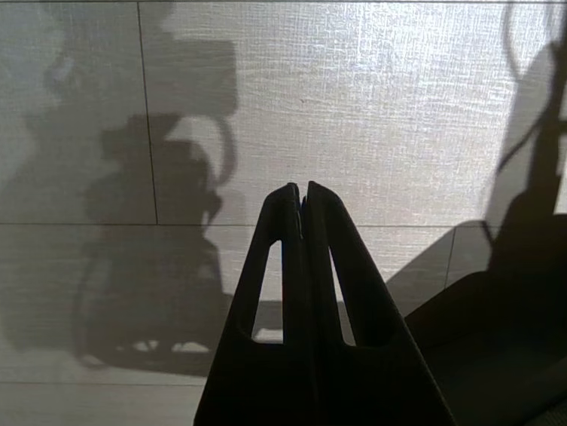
Looking at point (178, 82) and point (30, 260), what sits nearer the lens is point (178, 82).
Measured from the camera, point (57, 368) is fifty-two centimetres away.
distance from point (30, 260) to point (134, 226) is roughly eleven centimetres
Straight-line distance, point (173, 322) to point (178, 82): twenty-four centimetres.
